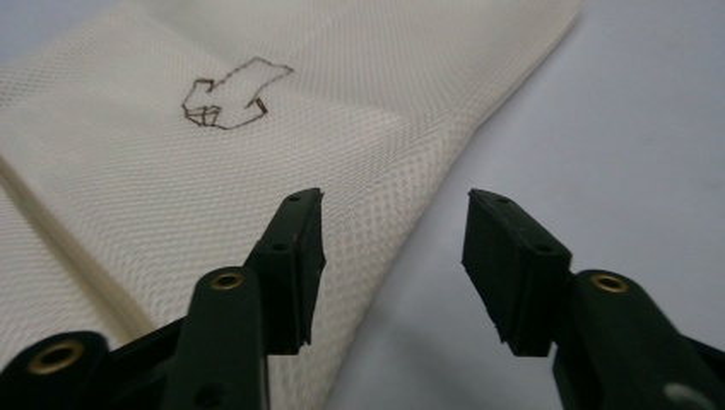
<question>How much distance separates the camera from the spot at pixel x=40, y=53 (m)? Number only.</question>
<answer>0.261</answer>
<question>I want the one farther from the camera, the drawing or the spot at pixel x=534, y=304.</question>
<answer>drawing</answer>
